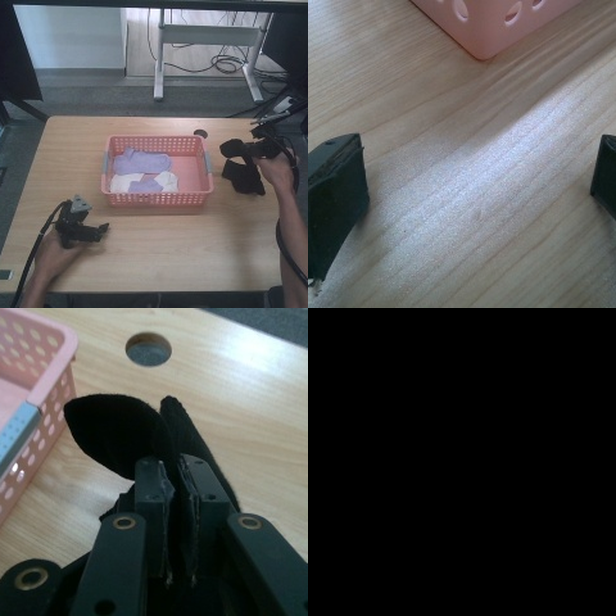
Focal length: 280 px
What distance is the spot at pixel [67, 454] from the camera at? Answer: The spot at pixel [67, 454] is at a depth of 24.4 centimeters.
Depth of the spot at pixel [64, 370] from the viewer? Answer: The spot at pixel [64, 370] appears at a camera distance of 18.2 centimeters.
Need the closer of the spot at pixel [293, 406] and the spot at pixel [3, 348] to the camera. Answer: Between the spot at pixel [293, 406] and the spot at pixel [3, 348], the one closer to the camera is the spot at pixel [3, 348].
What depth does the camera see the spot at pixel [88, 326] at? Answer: The z-distance from the camera to the spot at pixel [88, 326] is 30.5 centimeters.
